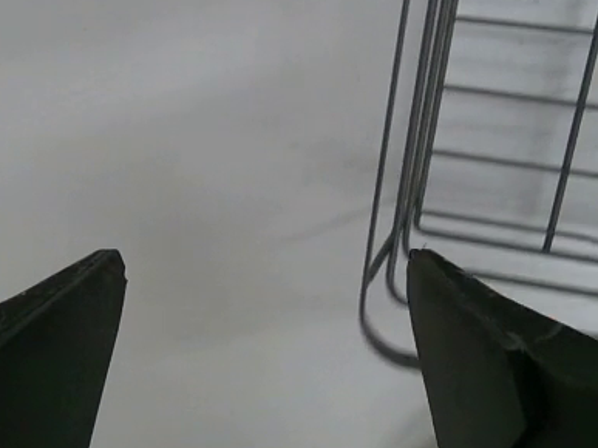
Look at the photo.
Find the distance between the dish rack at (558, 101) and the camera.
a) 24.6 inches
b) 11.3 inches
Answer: b
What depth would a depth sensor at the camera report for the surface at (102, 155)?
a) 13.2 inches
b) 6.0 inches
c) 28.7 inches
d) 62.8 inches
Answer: a
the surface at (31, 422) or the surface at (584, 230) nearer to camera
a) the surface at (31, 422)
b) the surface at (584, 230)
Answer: a
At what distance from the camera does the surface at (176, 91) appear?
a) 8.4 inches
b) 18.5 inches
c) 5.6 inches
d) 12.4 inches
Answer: d
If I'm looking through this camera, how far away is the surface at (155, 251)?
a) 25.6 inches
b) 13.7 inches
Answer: b
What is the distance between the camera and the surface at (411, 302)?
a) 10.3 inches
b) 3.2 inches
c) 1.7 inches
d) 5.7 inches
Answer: d
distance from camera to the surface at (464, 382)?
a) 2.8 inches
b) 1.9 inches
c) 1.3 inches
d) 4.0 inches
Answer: d
